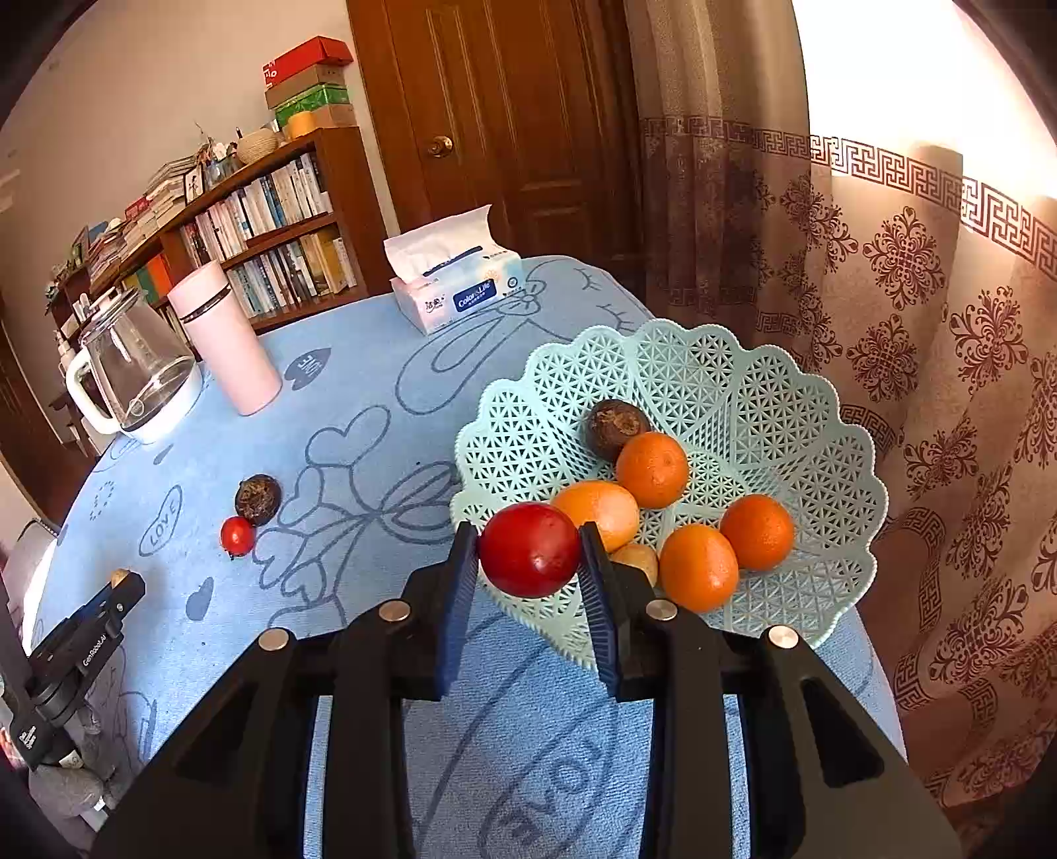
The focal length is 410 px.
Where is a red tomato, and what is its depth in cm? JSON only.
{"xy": [530, 559], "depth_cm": 10.4}
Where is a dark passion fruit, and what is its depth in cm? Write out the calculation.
Pixel: (616, 428)
Endpoints: (588, 449), (634, 405)
Apparent size = sqrt((634 - 588)**2 + (449 - 405)**2) = 64 px
Actual size ~ 3.8 cm
Depth = focal length * actual size / apparent size = 410 * 3.8 / 64 = 24.3 cm
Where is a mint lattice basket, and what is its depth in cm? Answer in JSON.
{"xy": [779, 397], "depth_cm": 21.2}
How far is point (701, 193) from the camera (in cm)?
65.9
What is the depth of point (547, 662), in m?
0.163
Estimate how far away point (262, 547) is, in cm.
23.3
